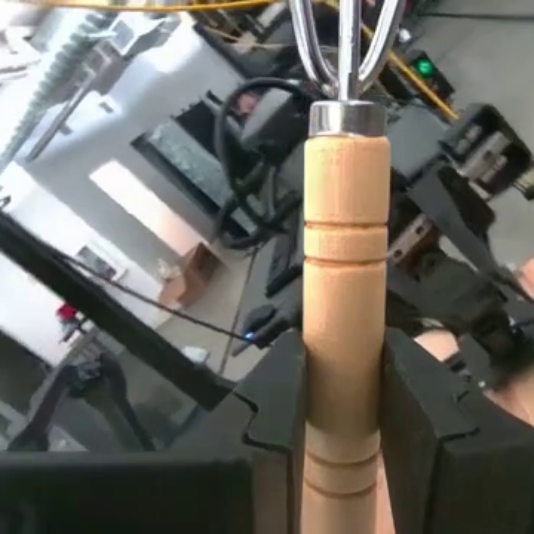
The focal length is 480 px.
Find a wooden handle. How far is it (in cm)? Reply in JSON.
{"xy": [346, 160], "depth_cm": 8.9}
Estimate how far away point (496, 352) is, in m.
0.64
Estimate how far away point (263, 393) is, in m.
0.07
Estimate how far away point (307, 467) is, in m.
0.10
